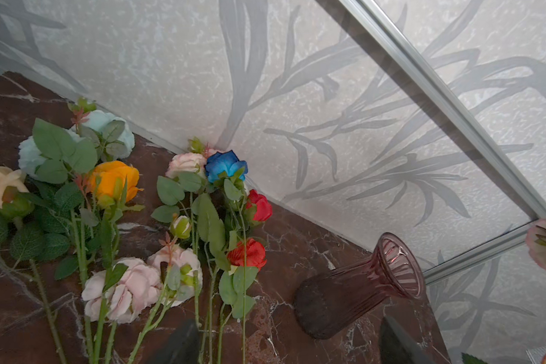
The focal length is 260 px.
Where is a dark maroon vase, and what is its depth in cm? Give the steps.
Location: (336, 295)
Edges: (296, 315), (414, 259)
Span in pixels = sqrt((414 - 296)^2 + (315 - 259)^2) = 131 px
Physical span: about 22.5 cm
Depth = focal length * physical span / span in pixels = 260 * 22.5 / 131 = 44.7 cm
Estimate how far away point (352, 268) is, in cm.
41.5
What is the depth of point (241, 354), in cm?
37.9
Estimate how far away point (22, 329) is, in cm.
26.1
